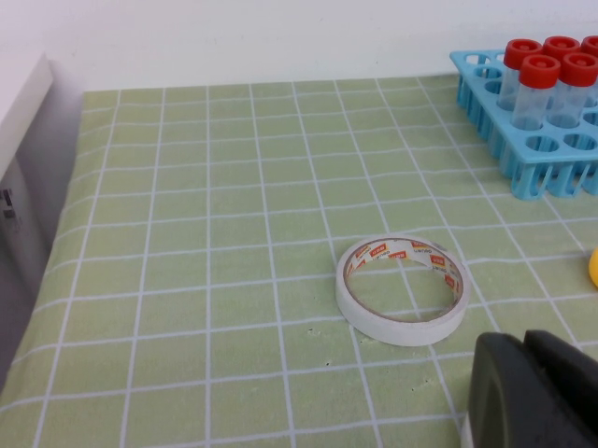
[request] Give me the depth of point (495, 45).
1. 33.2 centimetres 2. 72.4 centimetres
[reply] 2
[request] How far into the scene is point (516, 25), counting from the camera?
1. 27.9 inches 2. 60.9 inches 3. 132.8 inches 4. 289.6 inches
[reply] 1
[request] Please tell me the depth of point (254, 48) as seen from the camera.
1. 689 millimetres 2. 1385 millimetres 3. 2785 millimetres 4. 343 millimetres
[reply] 1
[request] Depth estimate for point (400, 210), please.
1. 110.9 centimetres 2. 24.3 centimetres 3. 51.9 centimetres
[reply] 3
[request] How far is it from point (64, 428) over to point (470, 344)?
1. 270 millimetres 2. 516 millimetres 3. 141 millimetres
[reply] 1
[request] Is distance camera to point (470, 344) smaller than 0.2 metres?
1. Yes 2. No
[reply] 2
